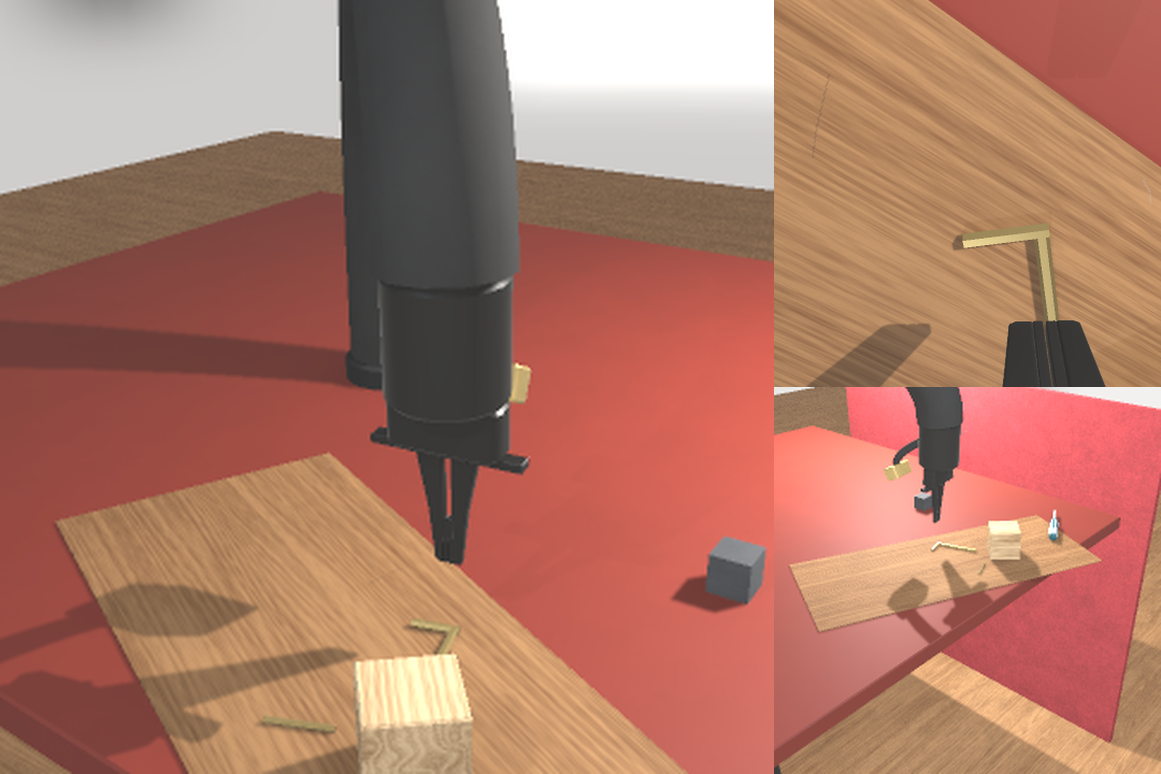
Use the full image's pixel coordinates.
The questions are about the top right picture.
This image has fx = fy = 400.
**closer one? point (x=923, y=8) / the hex key at (x=1040, y=253)
Use a full sentence.**
Comparing how far point (x=923, y=8) and the hex key at (x=1040, y=253) are from the camera, the nearer is point (x=923, y=8).

**Distance between the hex key at (x=1040, y=253) and point (x=946, y=268) please
Use a full sentence.**
The segment joining the hex key at (x=1040, y=253) and point (x=946, y=268) has a length of 0.036m.

**Which one is deeper in the image, point (x=946, y=268) or point (x=994, y=45)? Use a full sentence.**
Depth comparison of point (x=994, y=45) and point (x=946, y=268): the farther is point (x=946, y=268).

**How much is the distance from point (x=923, y=8) to point (x=974, y=253)? Use a full sentence.**
The segment joining point (x=923, y=8) and point (x=974, y=253) has a length of 0.082m.

**How far from the camera would you say point (x=878, y=285) is? Tell me briefly.**
The range from the camera to point (x=878, y=285) is 0.157m.

**Camera distance of point (x=988, y=372)? Tell me briefly.**
In this image, the depth of point (x=988, y=372) is roughly 0.172m.

